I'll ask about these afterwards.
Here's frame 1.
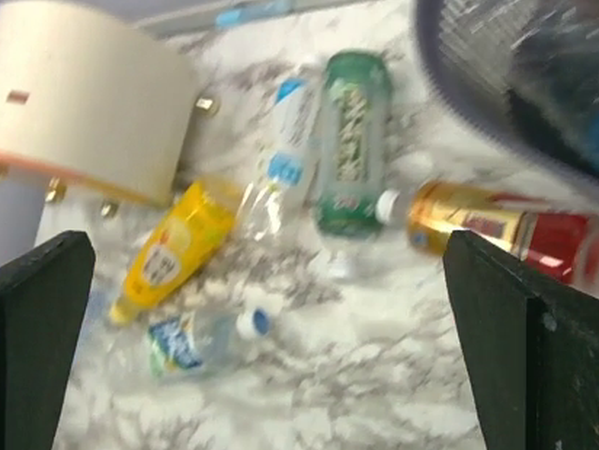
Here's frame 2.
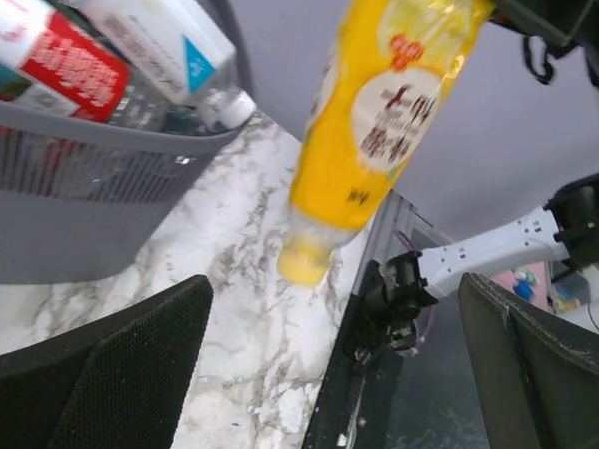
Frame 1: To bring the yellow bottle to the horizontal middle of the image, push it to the right.
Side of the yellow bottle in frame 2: right.
